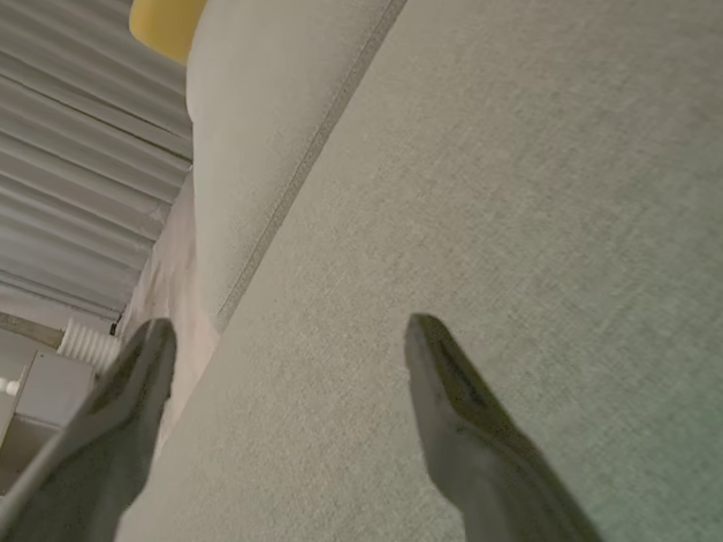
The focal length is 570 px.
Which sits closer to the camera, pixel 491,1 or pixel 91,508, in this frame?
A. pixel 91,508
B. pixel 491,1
A
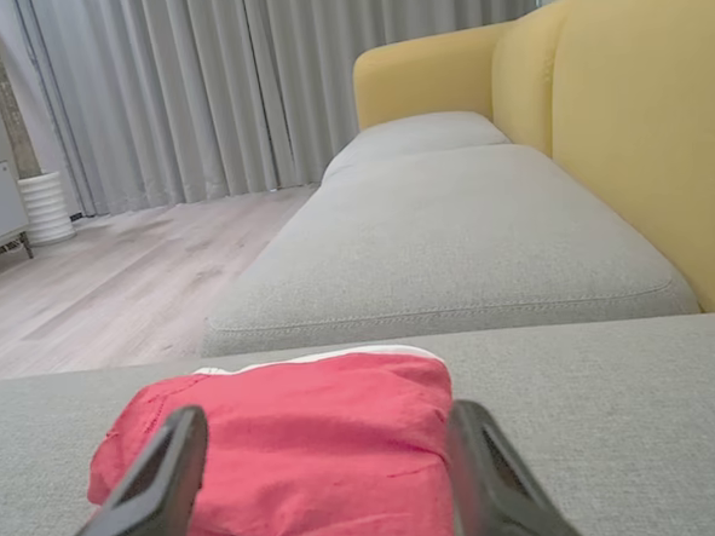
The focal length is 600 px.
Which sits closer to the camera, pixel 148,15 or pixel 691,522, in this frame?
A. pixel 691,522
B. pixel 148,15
A
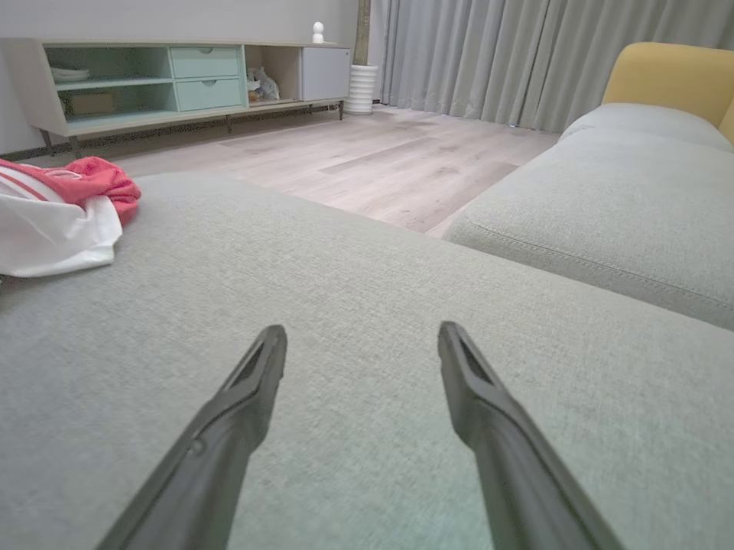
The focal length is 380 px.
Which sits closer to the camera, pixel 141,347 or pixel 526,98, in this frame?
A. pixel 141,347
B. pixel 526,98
A
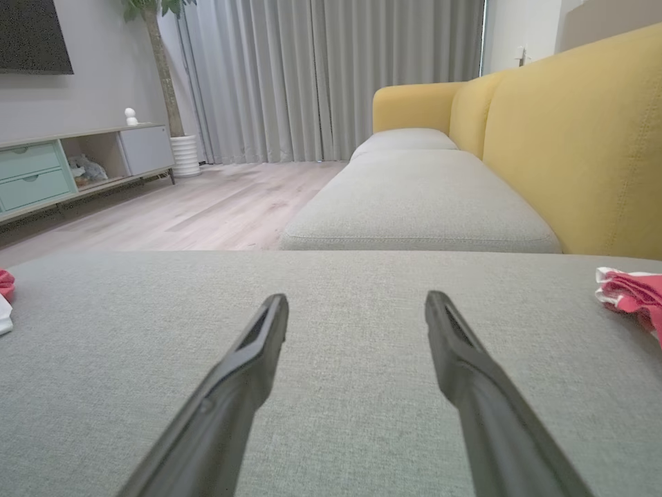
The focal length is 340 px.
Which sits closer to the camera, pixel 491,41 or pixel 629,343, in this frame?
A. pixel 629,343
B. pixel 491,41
A
